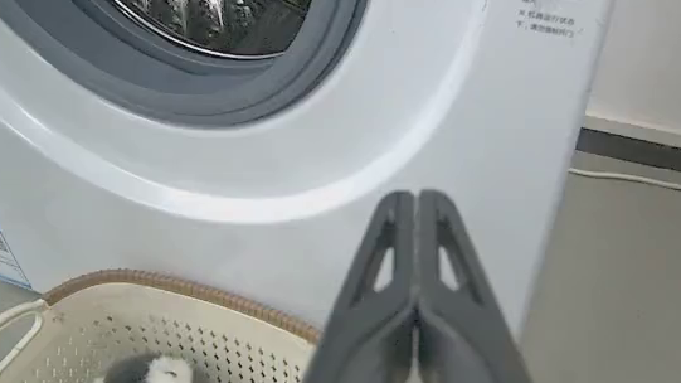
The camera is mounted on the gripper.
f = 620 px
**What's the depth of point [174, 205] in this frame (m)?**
Around 0.527 m.

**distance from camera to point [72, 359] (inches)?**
Around 23.7 in.

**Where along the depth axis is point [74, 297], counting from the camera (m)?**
Around 0.582 m.

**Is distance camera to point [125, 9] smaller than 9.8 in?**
No.

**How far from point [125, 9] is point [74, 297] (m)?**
Around 0.264 m.

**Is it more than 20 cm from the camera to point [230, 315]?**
Yes.

